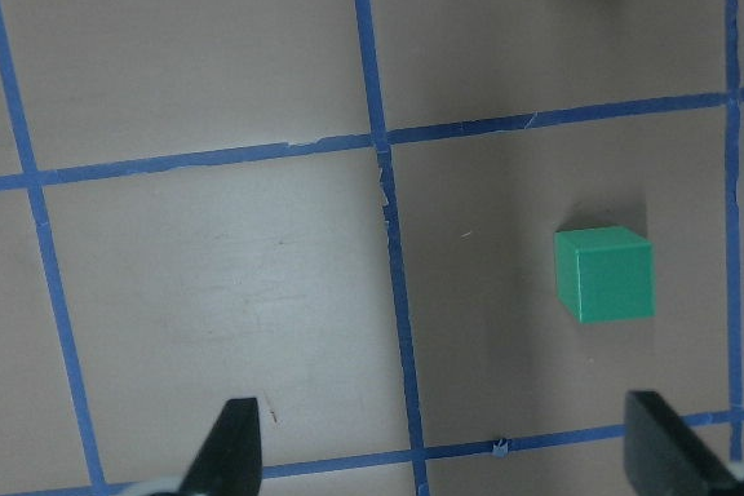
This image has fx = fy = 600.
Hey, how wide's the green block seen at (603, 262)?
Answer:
roughly 6.2 cm
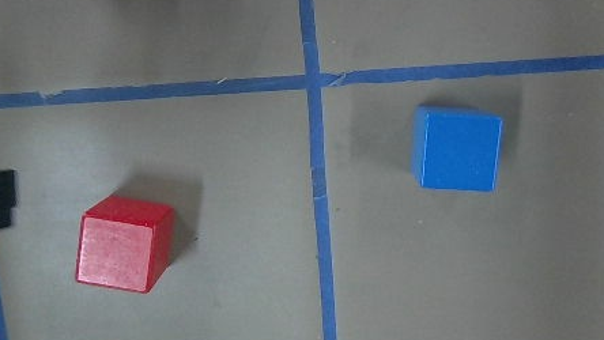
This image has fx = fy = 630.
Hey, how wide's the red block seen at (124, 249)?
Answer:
roughly 6.1 cm
